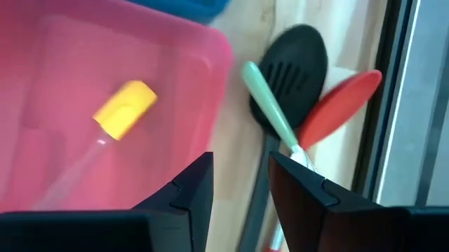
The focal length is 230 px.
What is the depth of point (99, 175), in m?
0.229
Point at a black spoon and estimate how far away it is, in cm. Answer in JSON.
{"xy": [293, 63], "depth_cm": 22.1}
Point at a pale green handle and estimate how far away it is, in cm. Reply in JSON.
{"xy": [255, 80], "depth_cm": 20.6}
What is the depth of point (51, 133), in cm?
22.0
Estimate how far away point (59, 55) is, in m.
0.216
